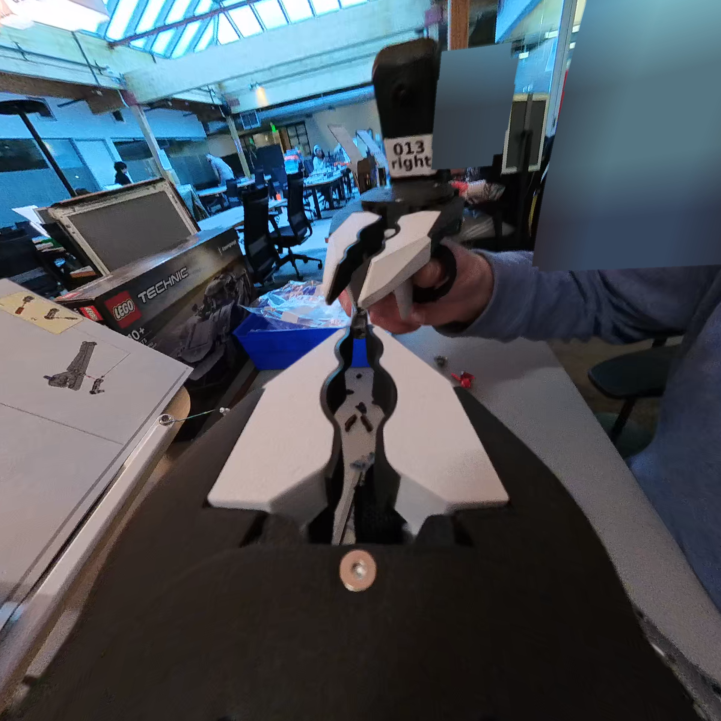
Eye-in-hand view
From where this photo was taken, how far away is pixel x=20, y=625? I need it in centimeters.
16.1 centimeters

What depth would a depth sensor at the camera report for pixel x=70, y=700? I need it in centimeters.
3.8 centimeters

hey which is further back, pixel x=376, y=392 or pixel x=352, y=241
Pixel x=352, y=241

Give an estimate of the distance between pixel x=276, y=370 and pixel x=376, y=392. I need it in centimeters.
57.2 centimeters

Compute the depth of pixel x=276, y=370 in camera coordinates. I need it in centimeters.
64.9 centimeters

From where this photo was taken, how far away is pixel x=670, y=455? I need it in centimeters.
30.0 centimeters

